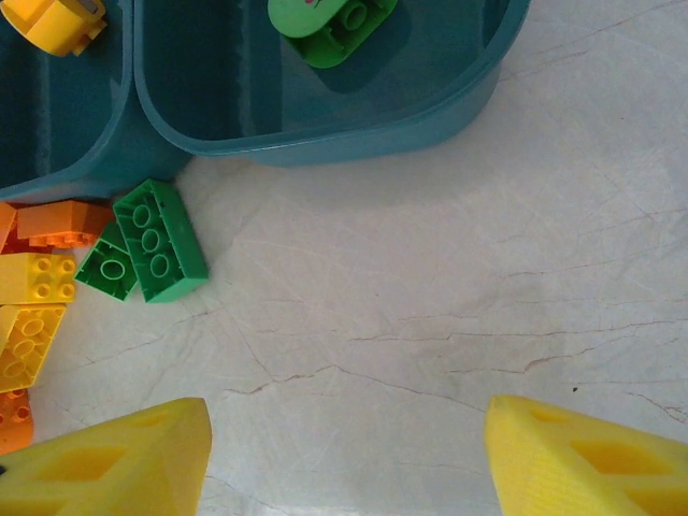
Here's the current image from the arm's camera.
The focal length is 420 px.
Someone behind the camera is looking at the square yellow brick at <32, 276>. Which way should they turn their head to see the green lego at <163, 247>, right or left? Answer: right
If this photo were printed on thin paper and held up to a light, would the square yellow brick at <32, 276> look to the right or left of the green lego at <163, 247> when seen from the back? Answer: right
